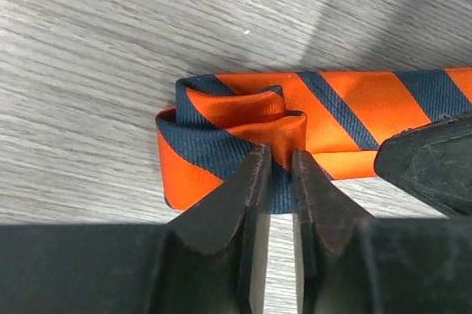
**fingertips to the cloth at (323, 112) under 60 mm?
(A) No
(B) Yes**
B

